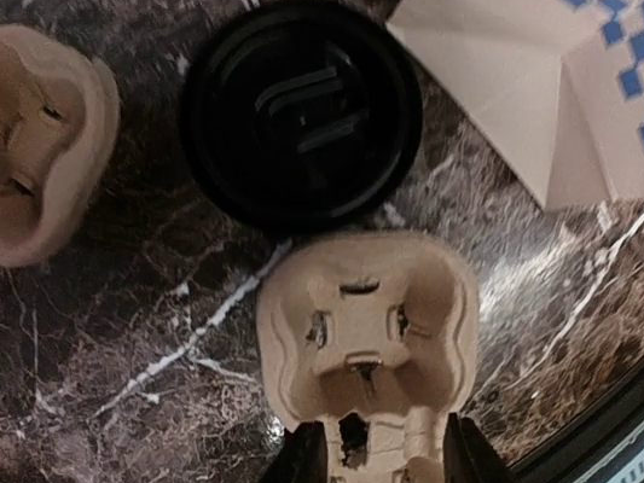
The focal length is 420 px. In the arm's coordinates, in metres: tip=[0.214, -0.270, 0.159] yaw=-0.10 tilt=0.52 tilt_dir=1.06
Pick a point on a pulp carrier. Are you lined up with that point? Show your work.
Pulp carrier: pixel (363, 326)
Spot straight below the gripper: (331, 331)
Error right in the picture ≈ 0.017 m
Error up in the picture ≈ 0.002 m
Picture right, in the arm's axes = (cos(yaw), sin(yaw)) = (cos(-0.10), sin(-0.10)) = (0.995, -0.100)
Picture up, in the arm's axes = (-sin(yaw), cos(yaw)) = (0.100, 0.995)
Move = error right · picture right + error up · picture up = 0.017 · (0.995, -0.100) + 0.002 · (0.100, 0.995) = (0.017, 0.000) m
New position = tip + move = (0.214, -0.270) + (0.017, 0.000) = (0.231, -0.270) m
Distance to move = √(0.017² + 0.000²) = 0.017 m
Lined up (within 0.02 m)? 0.017 < 0.02, so yes
